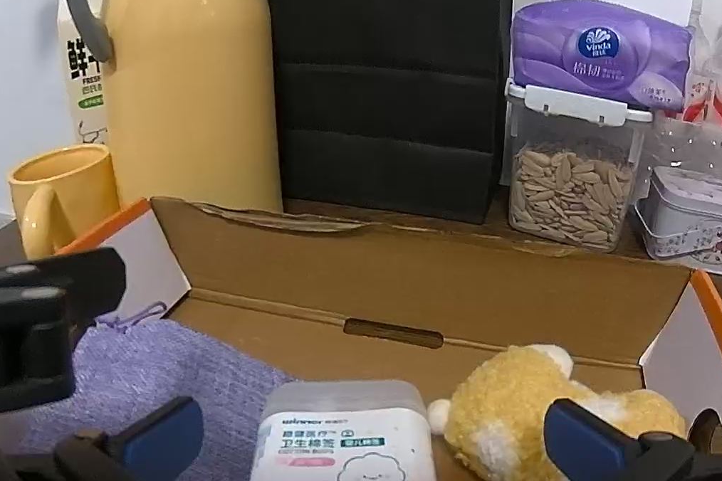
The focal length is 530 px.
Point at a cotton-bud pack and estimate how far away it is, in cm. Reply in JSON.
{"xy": [342, 465], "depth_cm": 16.4}
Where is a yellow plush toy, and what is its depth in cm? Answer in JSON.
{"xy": [524, 419], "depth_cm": 18.7}
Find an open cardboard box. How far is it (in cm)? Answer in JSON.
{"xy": [517, 291], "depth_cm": 27.5}
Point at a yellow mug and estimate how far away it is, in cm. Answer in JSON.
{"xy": [61, 191], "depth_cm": 35.1}
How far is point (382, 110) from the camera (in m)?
0.43
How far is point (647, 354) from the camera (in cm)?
26.8
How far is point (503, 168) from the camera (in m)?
0.45
